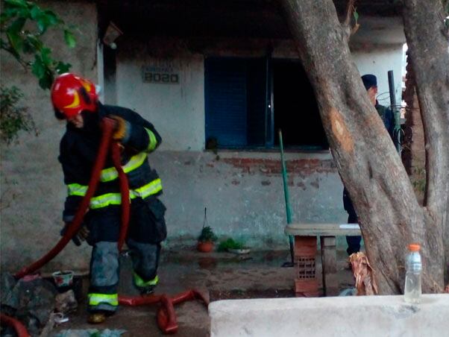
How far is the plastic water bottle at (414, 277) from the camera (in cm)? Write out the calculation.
Edges: (413, 243), (412, 304)
True size: about 29.6 cm
Size in pixels = sqrt((413 - 412)^2 + (304 - 243)^2) = 61 px
Focal length: about 600 px
Distance from the camera = focal length * true size / size in pixels = 600 * 29.6 / 61 = 291.1 cm
